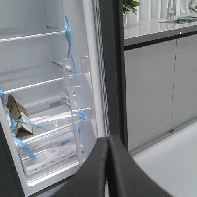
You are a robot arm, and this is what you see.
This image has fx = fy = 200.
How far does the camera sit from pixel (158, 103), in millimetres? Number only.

1350

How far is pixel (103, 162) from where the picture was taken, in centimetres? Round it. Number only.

9

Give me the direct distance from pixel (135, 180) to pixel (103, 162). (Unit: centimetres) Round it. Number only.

2

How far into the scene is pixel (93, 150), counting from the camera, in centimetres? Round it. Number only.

10

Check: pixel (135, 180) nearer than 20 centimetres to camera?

Yep.

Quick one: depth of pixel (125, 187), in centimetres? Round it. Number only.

7

